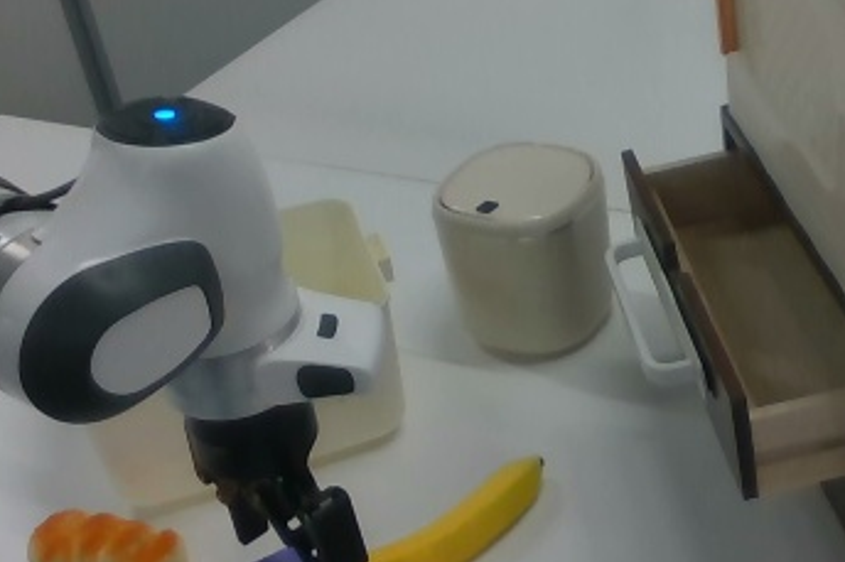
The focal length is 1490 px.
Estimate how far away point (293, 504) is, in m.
0.898
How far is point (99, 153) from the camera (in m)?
0.755
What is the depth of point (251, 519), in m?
0.999
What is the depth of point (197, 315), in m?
0.766
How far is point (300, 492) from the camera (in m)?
0.898
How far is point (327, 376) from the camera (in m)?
0.842
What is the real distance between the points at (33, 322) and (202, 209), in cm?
10.3
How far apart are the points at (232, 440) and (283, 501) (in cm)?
5.9
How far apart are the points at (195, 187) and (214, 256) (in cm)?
4.1
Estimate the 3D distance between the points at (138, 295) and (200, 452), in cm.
17.8
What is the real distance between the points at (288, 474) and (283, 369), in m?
0.087
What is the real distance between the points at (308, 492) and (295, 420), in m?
0.047
